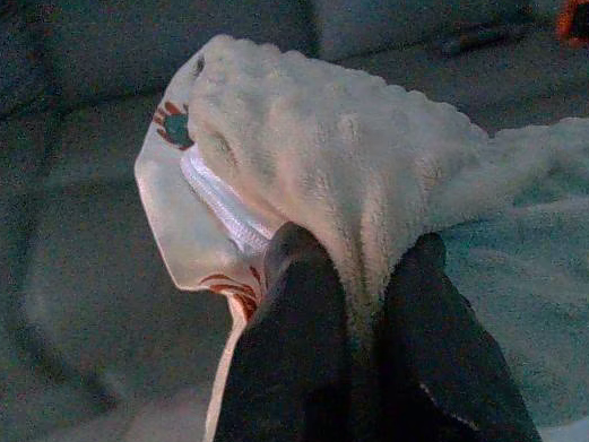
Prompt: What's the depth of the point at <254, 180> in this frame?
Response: about 4.2 inches

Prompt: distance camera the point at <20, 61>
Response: about 34.8 inches

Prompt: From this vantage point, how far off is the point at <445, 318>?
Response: about 2.5 inches

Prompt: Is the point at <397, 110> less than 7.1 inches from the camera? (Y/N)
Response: Y

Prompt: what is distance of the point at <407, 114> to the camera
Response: about 5.1 inches

